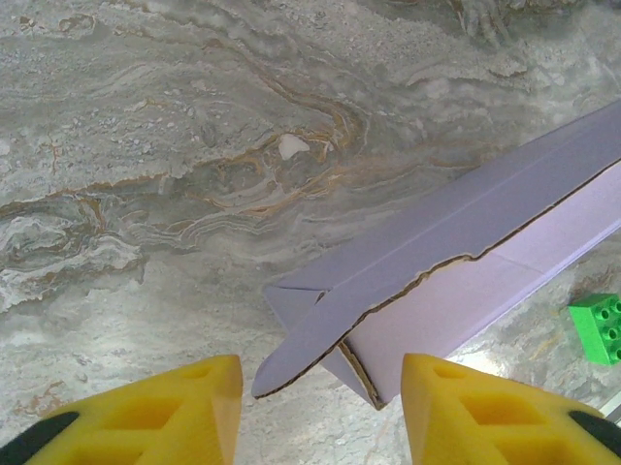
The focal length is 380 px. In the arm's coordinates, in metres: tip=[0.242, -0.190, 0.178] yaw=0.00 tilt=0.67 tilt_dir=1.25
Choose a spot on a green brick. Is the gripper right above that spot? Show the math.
Green brick: at (596, 314)
Spot straight below the gripper: (262, 330)
Error right in the picture ≈ 0.254 m
Error up in the picture ≈ 0.007 m
Picture right, in the arm's axes = (cos(yaw), sin(yaw)) = (cos(0.00), sin(0.00)) = (1.000, 0.000)
Picture up, in the arm's axes = (-sin(yaw), cos(yaw)) = (0.000, 1.000)
Move = error right × picture right + error up × picture up = 0.254 × (1.000, 0.000) + 0.007 × (0.000, 1.000) = (0.254, 0.007) m
Goal = tip + move = (0.242, -0.190) + (0.254, 0.007) = (0.496, -0.183) m
Distance to move = √(0.254² + 0.007²) = 0.254 m
Lined up (within 0.02 m)? 0.254 ≥ 0.02, so no
